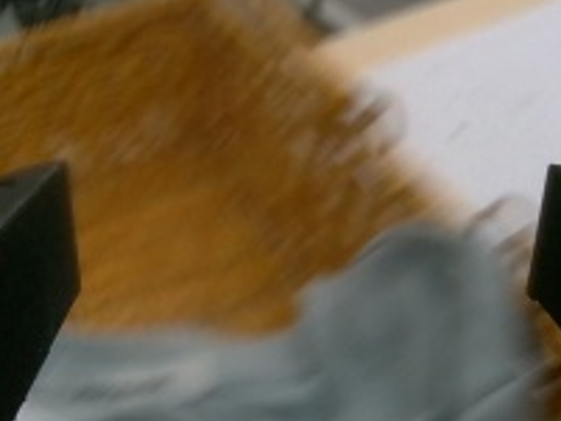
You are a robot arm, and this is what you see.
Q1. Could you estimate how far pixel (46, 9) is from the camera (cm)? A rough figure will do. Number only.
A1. 152

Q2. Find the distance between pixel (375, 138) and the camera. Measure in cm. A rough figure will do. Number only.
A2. 21

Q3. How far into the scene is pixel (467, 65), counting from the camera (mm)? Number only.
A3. 402

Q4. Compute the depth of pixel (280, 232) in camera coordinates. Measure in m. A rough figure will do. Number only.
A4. 0.28

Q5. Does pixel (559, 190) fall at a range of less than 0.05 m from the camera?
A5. nope

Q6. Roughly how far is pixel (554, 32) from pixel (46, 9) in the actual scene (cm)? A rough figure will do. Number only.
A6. 141

